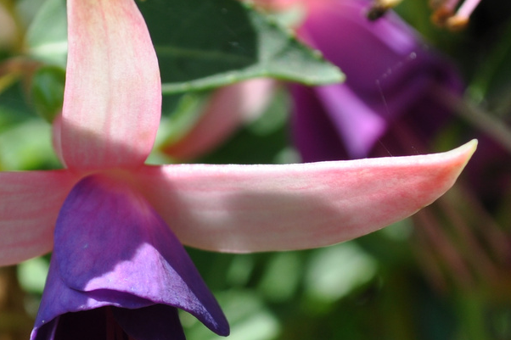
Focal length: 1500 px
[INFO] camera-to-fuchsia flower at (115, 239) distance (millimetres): 130
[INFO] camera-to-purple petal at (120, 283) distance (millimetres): 127
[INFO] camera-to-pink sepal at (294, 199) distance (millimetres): 132
